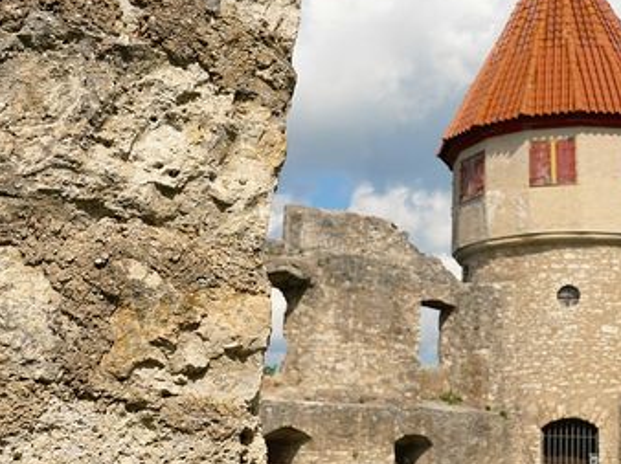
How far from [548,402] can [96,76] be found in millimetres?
22134

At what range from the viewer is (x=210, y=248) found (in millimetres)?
2296

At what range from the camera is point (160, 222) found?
2.26 m

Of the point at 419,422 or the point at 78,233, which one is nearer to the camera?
the point at 78,233

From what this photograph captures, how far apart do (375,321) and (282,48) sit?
2022 centimetres

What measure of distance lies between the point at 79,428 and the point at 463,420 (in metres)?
21.0

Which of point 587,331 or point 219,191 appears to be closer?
point 219,191

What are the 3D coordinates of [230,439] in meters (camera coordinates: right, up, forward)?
(-0.16, -0.42, 2.25)

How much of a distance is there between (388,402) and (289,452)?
2.37m

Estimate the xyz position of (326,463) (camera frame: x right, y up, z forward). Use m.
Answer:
(0.30, -4.38, 20.83)

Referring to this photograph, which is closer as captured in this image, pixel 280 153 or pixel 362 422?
pixel 280 153

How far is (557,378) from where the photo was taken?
23.2 meters

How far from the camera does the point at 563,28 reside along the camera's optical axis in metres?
25.0

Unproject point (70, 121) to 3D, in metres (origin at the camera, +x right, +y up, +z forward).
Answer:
(-0.48, 0.22, 2.19)

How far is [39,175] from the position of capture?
2145mm

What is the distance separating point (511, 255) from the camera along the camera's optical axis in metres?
23.9

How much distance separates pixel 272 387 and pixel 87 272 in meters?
19.8

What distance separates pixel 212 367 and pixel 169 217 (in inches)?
12.7

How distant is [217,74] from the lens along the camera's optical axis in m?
2.36

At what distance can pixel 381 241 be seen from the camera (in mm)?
23707

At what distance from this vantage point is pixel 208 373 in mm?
2269
